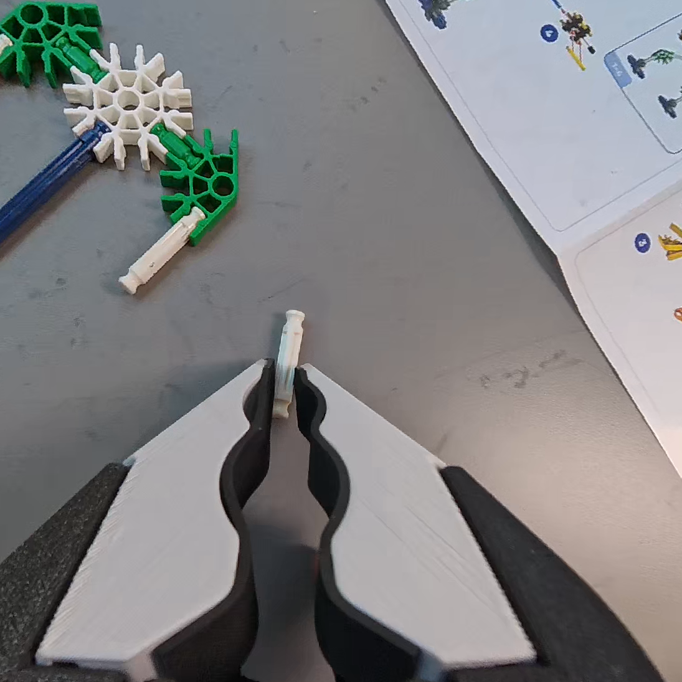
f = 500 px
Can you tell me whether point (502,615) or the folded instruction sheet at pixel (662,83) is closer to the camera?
point (502,615)
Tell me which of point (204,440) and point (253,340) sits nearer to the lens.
point (204,440)
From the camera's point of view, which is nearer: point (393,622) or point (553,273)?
point (393,622)
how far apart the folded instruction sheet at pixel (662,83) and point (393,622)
roughly 232 mm
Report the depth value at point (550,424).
roughly 173 mm
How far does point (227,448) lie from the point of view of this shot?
roughly 96 mm
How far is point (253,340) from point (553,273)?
roughly 107 mm
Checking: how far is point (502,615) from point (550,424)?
roughly 117 mm
